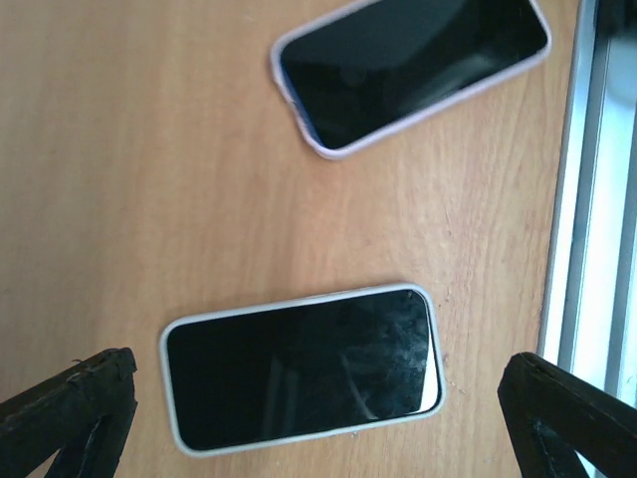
> Check whether the pale case measures more than 4.1 cm from side to side.
yes
> depth of the metal rail
Report lengths in centimetres. Digits only.
23.0
> Before I go further, how long is the pale case in centimetres? Digits only.
15.3
